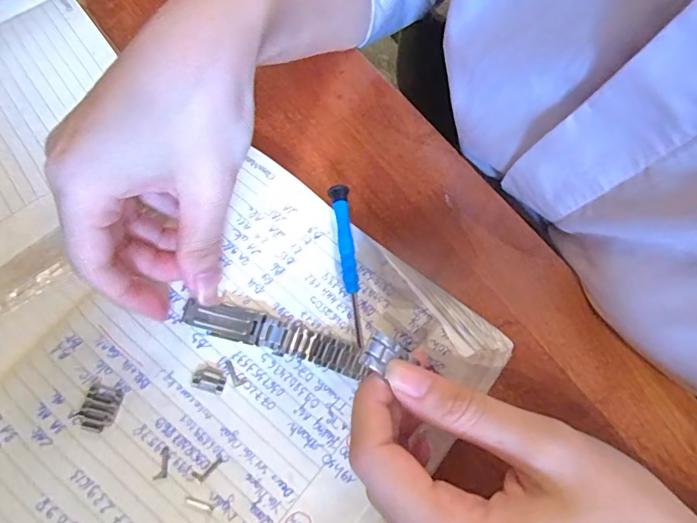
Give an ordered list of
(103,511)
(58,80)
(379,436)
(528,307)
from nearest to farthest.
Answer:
(379,436)
(103,511)
(528,307)
(58,80)

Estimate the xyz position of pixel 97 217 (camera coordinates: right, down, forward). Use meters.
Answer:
(-0.090, -0.016, 0.164)

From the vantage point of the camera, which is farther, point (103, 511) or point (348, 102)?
point (348, 102)

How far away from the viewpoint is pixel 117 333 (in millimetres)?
206

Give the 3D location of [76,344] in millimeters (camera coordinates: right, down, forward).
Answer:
(-121, 37, 203)

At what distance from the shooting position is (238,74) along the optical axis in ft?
0.54

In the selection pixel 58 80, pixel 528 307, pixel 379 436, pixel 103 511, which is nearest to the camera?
pixel 379 436

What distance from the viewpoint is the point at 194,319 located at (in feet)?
0.68

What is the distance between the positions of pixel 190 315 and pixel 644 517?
0.18 metres

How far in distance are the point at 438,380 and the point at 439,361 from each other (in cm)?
4.9

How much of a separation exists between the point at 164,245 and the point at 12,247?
0.265 ft

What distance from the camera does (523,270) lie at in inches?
9.16

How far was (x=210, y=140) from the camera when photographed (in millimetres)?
164

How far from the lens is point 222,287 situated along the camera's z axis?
0.711 ft

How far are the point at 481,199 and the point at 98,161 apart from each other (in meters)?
0.18

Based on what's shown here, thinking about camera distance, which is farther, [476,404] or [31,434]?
[31,434]

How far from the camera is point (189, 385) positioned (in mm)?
201

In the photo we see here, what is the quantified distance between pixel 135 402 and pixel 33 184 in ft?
0.42

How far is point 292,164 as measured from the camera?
0.844ft

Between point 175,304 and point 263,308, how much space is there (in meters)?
0.04

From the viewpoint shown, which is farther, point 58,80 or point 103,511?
point 58,80

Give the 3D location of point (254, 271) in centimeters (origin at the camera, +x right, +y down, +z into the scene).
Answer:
(-4.6, 0.5, 22.2)

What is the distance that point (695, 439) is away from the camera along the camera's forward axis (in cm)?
20.4
